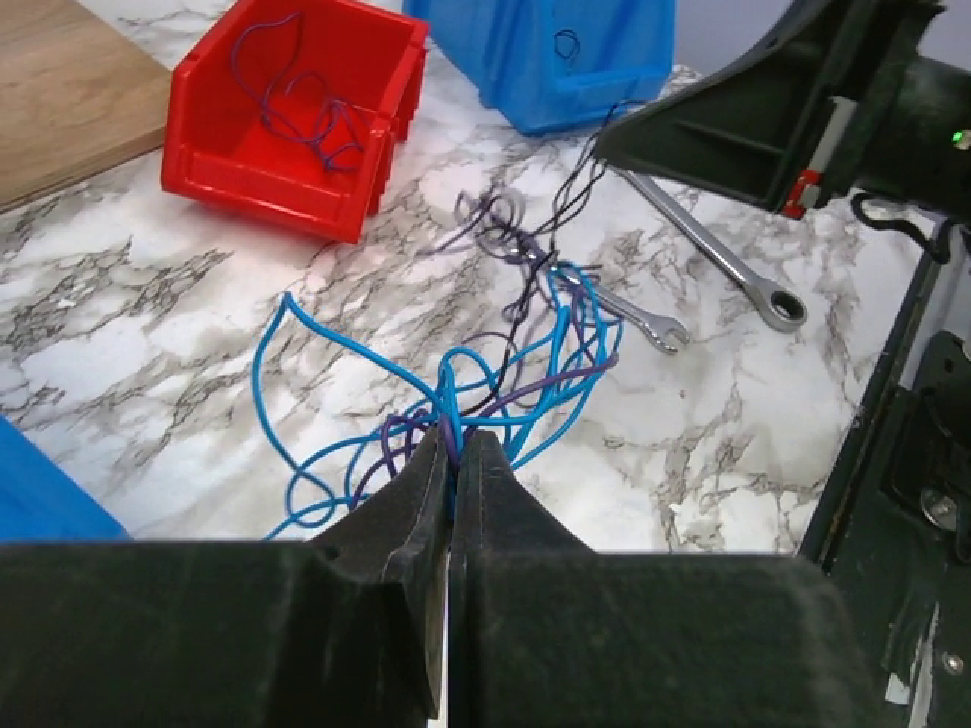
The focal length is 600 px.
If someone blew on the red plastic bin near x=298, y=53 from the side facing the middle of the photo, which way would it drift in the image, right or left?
left
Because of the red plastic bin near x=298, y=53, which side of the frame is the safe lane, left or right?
right
